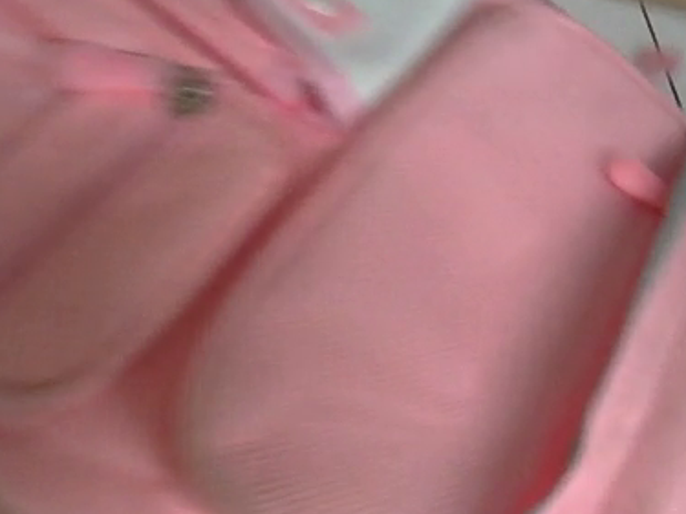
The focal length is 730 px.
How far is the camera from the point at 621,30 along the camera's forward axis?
46.7 centimetres

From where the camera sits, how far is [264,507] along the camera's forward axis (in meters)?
0.164

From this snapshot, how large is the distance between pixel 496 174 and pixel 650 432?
0.298ft

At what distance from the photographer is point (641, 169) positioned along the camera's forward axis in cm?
25.1

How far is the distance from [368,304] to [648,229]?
10.9 centimetres

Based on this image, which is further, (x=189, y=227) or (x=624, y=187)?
(x=624, y=187)

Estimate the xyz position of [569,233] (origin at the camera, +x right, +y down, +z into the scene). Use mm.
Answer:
(73, -7, 230)

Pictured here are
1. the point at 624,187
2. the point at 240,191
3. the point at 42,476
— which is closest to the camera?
the point at 42,476

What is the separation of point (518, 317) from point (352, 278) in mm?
52

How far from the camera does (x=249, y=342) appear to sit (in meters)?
0.181

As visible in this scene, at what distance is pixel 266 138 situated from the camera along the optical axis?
0.204 metres

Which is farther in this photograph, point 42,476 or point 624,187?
point 624,187

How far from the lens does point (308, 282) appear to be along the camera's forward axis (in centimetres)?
19.3

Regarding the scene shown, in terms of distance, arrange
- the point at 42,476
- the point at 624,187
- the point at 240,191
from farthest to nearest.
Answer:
the point at 624,187 > the point at 240,191 > the point at 42,476

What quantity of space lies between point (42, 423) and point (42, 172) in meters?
0.062

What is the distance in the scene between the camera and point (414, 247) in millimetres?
209

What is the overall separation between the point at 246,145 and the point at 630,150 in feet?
0.457

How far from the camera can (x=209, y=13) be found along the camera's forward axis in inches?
8.60

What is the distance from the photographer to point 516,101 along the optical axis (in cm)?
24.6

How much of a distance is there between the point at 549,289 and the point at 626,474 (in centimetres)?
5.8

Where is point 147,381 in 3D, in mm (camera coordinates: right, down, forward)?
(-46, 30, 173)

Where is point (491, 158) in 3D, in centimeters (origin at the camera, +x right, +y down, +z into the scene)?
(4.7, -3.1, 23.1)
